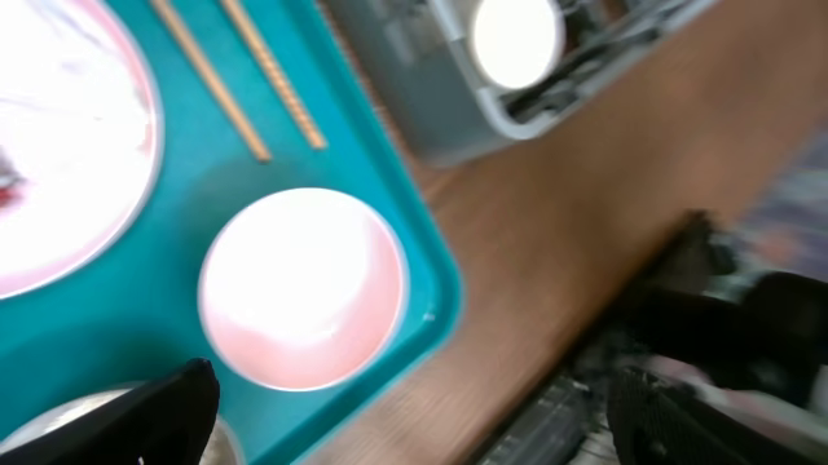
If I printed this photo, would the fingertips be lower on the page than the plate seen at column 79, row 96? Yes.
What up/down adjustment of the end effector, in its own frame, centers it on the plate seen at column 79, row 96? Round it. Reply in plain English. Shift 4 cm up.
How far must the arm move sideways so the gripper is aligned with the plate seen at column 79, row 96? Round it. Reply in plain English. Around 19 cm left.
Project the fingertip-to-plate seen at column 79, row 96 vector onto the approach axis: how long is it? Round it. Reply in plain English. About 17 cm, forward only.
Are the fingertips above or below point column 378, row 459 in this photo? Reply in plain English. The fingertips appear above point column 378, row 459 in the photo.
